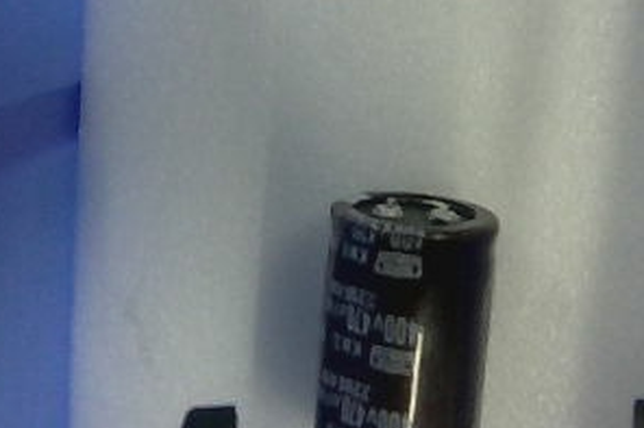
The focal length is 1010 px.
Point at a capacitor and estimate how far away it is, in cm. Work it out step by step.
Pixel: (407, 285)
Edges: (322, 349), (484, 362)
Apparent size = √((484 - 322)² + (362 - 349)²) = 163 px
Actual size ≈ 3.1 cm
Distance = focal length · actual size / apparent size = 1010 · 3.1 / 163 = 19.2 cm
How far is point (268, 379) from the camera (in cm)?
21.6
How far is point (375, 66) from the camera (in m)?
0.21
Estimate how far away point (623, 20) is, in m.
0.20
